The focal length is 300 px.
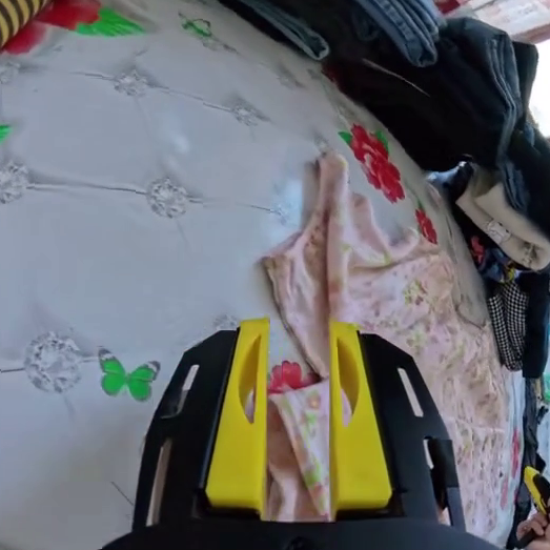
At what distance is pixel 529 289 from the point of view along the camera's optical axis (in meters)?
0.649

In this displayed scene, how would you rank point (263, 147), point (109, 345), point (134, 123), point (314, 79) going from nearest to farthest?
point (109, 345) → point (134, 123) → point (263, 147) → point (314, 79)

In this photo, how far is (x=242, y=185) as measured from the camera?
28.3cm

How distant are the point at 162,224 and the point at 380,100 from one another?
0.519 meters

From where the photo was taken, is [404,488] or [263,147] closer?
[404,488]

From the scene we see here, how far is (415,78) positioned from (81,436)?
71.2cm

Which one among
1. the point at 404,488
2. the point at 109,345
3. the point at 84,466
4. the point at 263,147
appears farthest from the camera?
the point at 263,147

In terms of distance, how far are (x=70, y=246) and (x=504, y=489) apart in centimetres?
117.8

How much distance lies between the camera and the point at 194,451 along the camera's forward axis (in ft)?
0.215

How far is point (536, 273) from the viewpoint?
62.2cm

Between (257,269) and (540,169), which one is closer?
(257,269)

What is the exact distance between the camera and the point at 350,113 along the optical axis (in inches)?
19.41

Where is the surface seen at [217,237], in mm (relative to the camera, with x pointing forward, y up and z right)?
(248, 32, -48)

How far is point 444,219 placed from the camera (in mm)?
651

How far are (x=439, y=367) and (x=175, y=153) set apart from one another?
1.532ft

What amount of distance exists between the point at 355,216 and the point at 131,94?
0.298 m

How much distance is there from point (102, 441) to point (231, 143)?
0.279 m

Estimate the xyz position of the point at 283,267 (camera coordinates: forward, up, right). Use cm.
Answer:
(27.8, 0.7, 0.8)

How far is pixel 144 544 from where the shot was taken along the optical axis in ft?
0.130

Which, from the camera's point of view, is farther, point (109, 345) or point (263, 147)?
point (263, 147)

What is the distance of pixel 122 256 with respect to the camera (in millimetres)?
194

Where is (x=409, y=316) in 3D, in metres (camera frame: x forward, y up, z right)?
(0.399, -0.056, 0.196)

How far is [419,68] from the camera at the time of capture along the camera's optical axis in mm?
463
